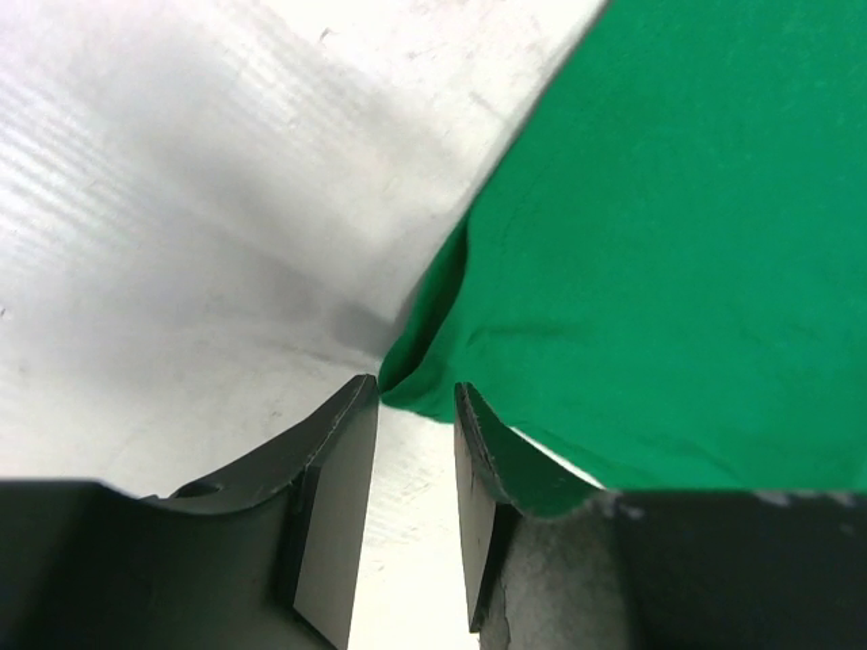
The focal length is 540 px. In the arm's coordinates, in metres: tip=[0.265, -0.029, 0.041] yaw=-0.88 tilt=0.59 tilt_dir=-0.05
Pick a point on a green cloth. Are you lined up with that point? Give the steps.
Green cloth: pixel (645, 290)
Where the gripper would land: (379, 346)
Gap right in the image ≈ 0.108 m
Gap up in the image ≈ 0.002 m
Image right, in the arm's axes = (cos(yaw), sin(yaw)) = (cos(-0.88), sin(-0.88)) = (0.637, -0.771)
Image up, in the arm's axes = (-sin(yaw), cos(yaw)) = (0.771, 0.637)
Move = gap right * image right + gap up * image up = 0.108 * (0.637, -0.771) + 0.002 * (0.771, 0.637) = (0.070, -0.082) m
Goal = tip + move = (0.265, -0.029) + (0.070, -0.082) = (0.335, -0.111) m
Distance to move = sqrt(0.070^2 + (-0.082)^2) = 0.108 m
Lined up (within 0.02 m)? 0.108 >= 0.02, so no
